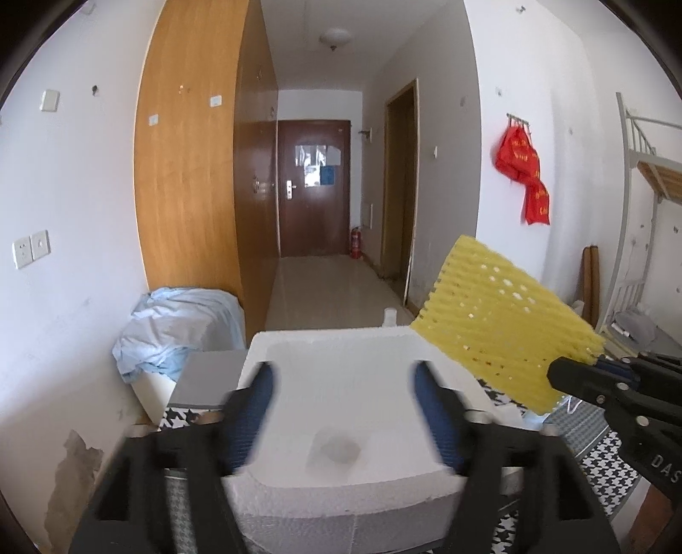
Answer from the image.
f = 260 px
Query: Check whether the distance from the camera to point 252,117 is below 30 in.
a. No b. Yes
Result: a. No
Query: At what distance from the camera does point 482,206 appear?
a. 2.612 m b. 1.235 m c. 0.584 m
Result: b. 1.235 m
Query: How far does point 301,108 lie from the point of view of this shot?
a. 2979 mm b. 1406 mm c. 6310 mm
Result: a. 2979 mm
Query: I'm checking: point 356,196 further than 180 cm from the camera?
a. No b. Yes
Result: b. Yes
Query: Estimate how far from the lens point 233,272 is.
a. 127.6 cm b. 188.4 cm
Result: a. 127.6 cm
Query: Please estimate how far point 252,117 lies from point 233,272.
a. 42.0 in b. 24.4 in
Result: a. 42.0 in
